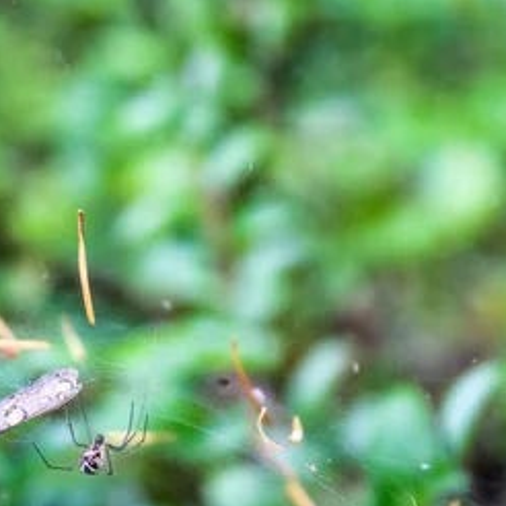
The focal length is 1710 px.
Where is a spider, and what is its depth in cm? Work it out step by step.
Location: (99, 447)
Opposite edges: (44, 463), (149, 424)
Size in the image = √((149 - 44)² + (463 - 424)²) = 112 px
Real size ≈ 1.3 cm
Depth = focal length × real size / size in the image = 1710 × 1.3 / 112 = 19.8 cm
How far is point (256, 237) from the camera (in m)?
0.263
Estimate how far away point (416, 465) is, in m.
0.207
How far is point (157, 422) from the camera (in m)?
0.212
